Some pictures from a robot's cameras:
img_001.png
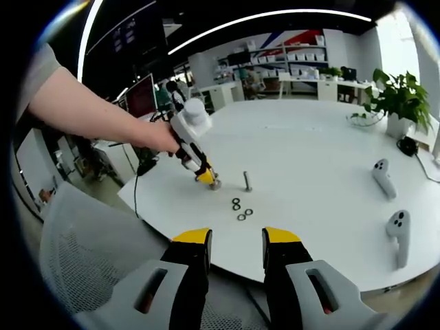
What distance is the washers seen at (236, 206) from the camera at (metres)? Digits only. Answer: 0.34
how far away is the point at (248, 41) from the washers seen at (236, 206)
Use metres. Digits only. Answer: 6.46
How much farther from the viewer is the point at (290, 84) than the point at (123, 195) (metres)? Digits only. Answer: 3.96
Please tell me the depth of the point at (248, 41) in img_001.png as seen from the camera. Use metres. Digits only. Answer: 4.25
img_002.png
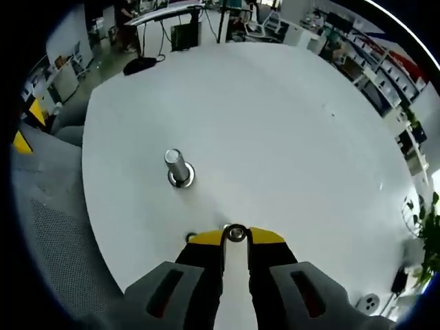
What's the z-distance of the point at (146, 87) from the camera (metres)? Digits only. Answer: 0.27
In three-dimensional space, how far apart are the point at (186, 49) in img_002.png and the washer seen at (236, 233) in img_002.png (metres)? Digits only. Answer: 0.57
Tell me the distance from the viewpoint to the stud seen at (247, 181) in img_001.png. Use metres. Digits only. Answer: 0.35
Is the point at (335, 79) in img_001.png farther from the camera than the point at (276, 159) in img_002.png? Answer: Yes.
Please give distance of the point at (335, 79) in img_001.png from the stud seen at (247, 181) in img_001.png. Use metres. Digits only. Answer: 3.50
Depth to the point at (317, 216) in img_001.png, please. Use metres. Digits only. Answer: 0.26
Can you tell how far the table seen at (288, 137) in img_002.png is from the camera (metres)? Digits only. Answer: 0.25
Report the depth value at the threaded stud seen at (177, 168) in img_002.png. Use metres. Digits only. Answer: 0.14
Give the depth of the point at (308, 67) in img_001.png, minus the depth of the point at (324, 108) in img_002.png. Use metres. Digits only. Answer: 3.46
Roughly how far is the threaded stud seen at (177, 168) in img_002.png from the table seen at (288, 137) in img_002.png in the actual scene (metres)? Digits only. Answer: 0.20
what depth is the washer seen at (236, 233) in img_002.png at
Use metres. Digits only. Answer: 0.12
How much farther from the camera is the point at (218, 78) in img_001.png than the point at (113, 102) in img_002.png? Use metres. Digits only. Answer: 4.96
